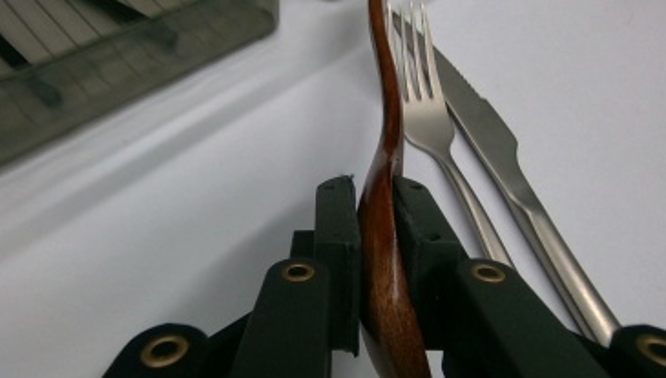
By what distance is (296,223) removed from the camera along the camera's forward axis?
0.143 meters

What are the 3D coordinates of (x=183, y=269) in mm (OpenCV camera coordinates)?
(-50, 27, 131)

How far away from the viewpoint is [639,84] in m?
0.199

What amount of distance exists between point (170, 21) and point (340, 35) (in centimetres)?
8.2

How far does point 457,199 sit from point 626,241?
0.225 feet

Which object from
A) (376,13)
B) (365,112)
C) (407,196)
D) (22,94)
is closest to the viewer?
(407,196)

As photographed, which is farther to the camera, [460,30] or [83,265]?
[460,30]

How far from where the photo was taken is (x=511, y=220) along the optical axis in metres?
0.153

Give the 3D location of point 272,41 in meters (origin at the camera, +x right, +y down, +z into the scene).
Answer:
(-0.029, -0.070, 0.186)

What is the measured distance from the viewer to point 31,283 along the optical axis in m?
0.124

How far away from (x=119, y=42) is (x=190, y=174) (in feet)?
0.167

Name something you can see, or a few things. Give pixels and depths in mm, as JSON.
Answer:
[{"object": "spoon", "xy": [385, 148], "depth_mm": 104}]

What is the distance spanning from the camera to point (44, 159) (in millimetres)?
145

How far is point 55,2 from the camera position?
0.183 metres

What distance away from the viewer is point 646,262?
15.0cm

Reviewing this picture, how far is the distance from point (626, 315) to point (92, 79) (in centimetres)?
20.5

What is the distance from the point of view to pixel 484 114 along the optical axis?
17.5 cm

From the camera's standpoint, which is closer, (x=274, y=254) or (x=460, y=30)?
(x=274, y=254)
